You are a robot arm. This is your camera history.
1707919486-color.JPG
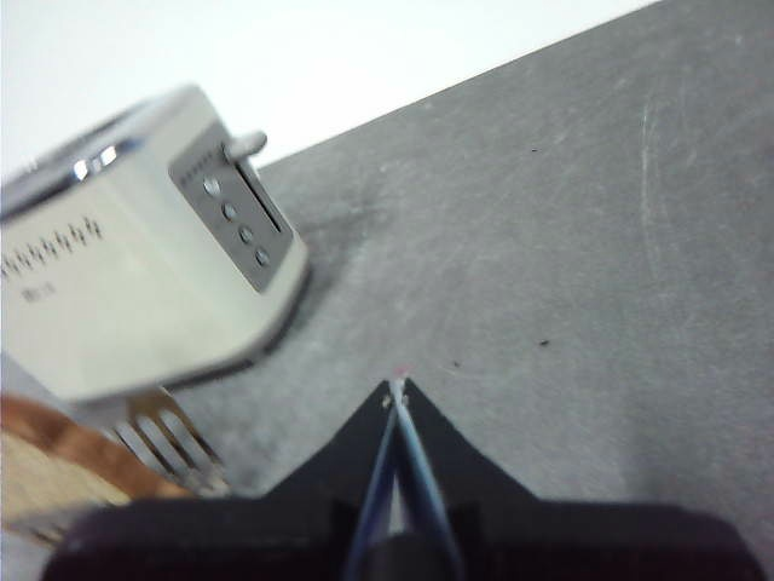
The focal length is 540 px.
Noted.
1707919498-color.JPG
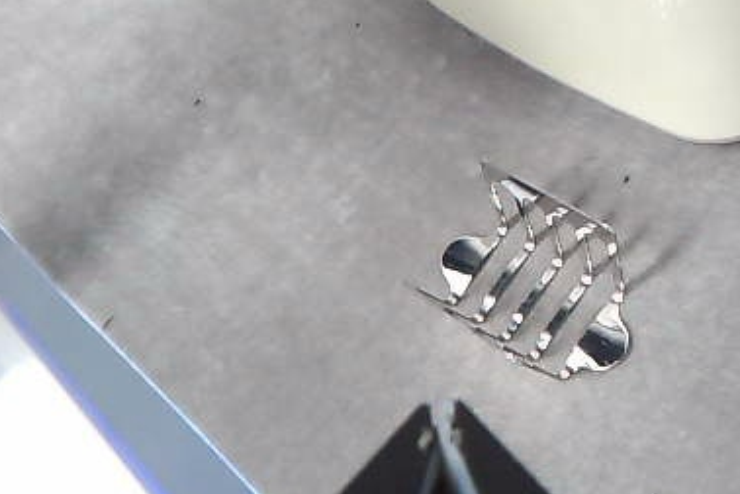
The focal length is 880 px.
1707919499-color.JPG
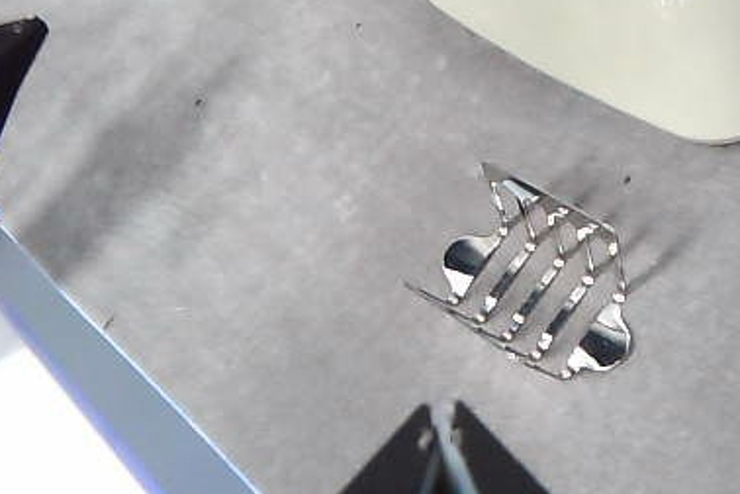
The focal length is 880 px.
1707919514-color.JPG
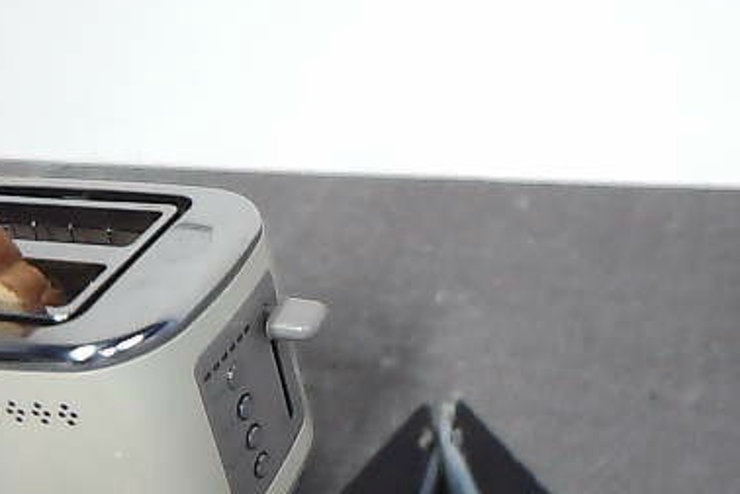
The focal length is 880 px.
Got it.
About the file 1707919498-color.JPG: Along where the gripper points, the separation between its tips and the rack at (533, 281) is 0.325 meters.
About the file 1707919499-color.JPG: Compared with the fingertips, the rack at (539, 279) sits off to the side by 0.051 meters right.
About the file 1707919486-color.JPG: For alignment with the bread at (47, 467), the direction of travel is left.
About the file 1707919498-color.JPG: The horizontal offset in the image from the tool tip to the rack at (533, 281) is 0.048 meters right.
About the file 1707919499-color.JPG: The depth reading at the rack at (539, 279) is 0.465 meters.
